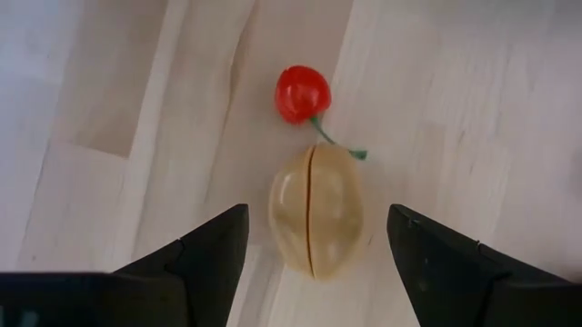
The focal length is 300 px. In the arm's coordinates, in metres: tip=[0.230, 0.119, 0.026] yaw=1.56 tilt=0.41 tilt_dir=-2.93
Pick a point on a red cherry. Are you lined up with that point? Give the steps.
Red cherry: at (303, 93)
Spot straight below the gripper: (320, 218)
Offset right in the picture ≈ -0.008 m
Offset up in the picture ≈ 0.052 m
Picture right, in the arm's axes = (cos(yaw), sin(yaw)) = (cos(1.56), sin(1.56)) = (0.011, 1.000)
Picture up, in the arm's axes = (-sin(yaw), cos(yaw)) = (-1.000, 0.011)
Move = offset right × picture right + offset up × picture up = -0.008 × (0.011, 1.000) + 0.052 × (-1.000, 0.011) = (-0.052, -0.007) m
Goal = tip + move = (0.230, 0.119) + (-0.052, -0.007) = (0.178, 0.112) m
Distance to move = √((-0.052)² + (-0.007)²) = 0.052 m
Lined up (within 0.02 m)? 0.052 ≥ 0.02, so no
